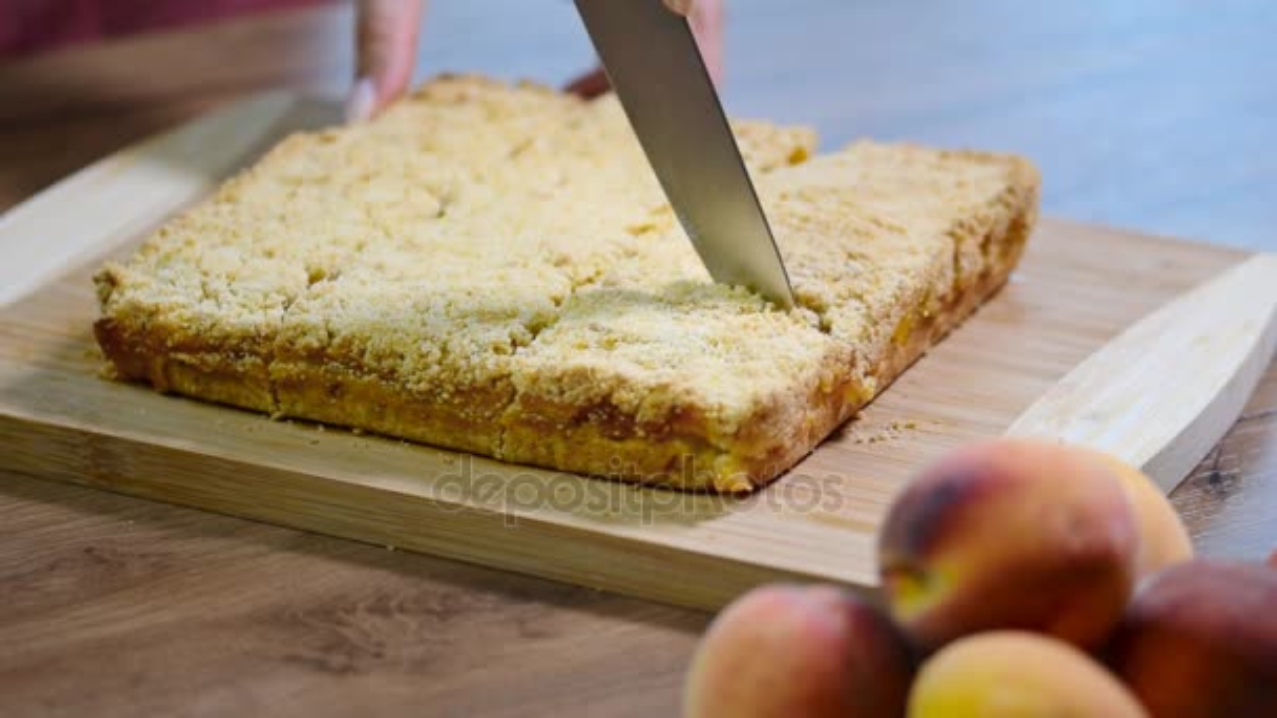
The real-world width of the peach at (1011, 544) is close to 0.064 m.
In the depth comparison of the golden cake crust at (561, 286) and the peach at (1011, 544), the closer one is the peach.
